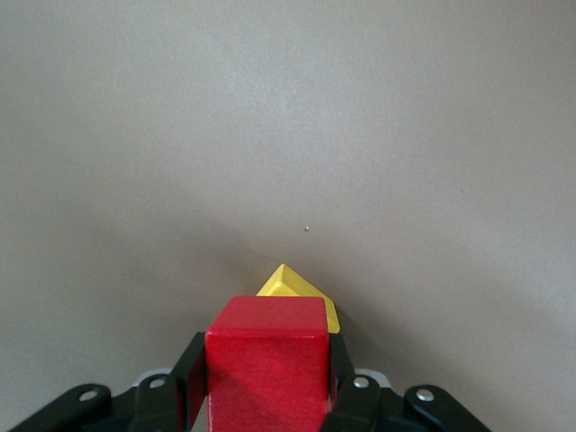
Depth of point (513, 30) from the viewer?
23.3 cm.
How far away does the yellow cube seen at (299, 289) sit from the point where this was shot?
23.0 cm.
Let me know the depth of the deep red cube seen at (267, 360).
13.5 cm.
How much distance separates the camera from point (227, 85)?
24.3 cm.
